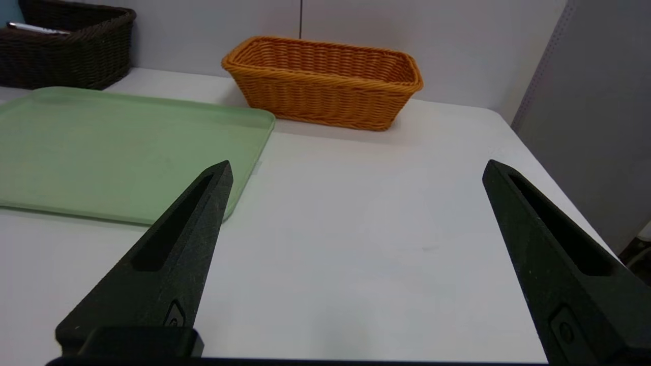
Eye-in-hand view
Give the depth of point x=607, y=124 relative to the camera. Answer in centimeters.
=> Roughly 68.8cm.
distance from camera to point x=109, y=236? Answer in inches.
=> Roughly 11.8in.
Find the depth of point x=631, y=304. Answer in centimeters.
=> Roughly 6.5cm.
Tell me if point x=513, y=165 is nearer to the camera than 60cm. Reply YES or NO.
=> YES.
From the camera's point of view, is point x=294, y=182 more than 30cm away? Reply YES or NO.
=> YES.
